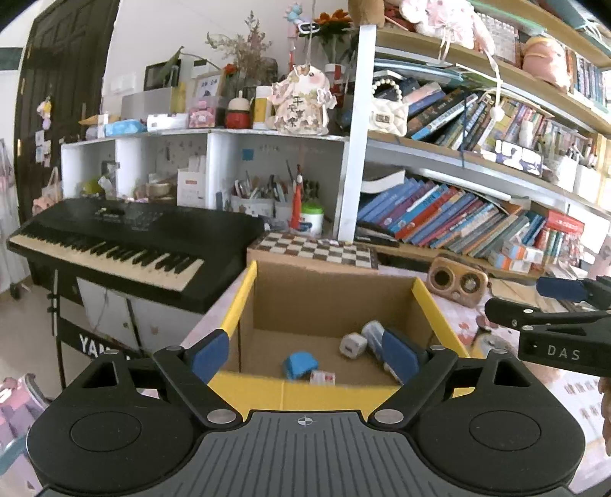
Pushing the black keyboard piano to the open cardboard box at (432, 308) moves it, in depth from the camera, closer
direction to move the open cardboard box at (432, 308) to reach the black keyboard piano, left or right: left
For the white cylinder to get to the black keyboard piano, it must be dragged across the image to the left.
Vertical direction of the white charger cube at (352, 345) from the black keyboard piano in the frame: down
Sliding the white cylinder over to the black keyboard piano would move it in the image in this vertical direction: up.
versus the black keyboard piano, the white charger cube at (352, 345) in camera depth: closer
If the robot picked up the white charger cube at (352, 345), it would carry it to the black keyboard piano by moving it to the left in the frame.
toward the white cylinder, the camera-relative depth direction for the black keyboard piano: closer
